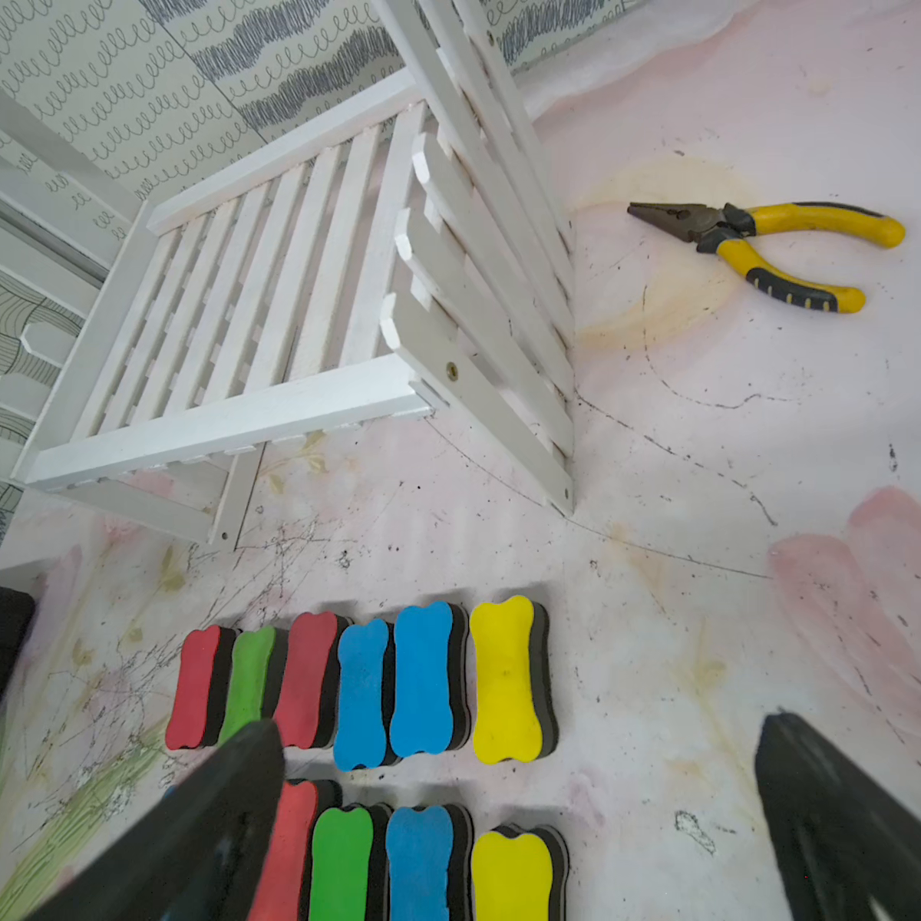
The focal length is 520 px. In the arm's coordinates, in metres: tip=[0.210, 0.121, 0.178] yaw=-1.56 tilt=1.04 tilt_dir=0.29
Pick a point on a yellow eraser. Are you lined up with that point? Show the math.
Yellow eraser: at (506, 678)
Where the gripper would land, going straight down: (679, 756)
Gap right in the image ~ -0.075 m
Gap up in the image ~ 0.031 m
Image right, in the arm's axes = (cos(yaw), sin(yaw)) = (cos(-1.56), sin(-1.56)) = (0.011, -1.000)
Image up, in the arm's axes = (-sin(yaw), cos(yaw)) = (1.000, 0.011)
Move = gap right * image right + gap up * image up = -0.075 * (0.011, -1.000) + 0.031 * (1.000, 0.011) = (0.030, 0.075) m
Target = tip + move = (0.210, 0.121) + (0.030, 0.075) = (0.240, 0.196) m
Distance to move = sqrt(0.030**2 + 0.075**2) = 0.081 m
Lined up (within 0.02 m)? 0.081 >= 0.02, so no
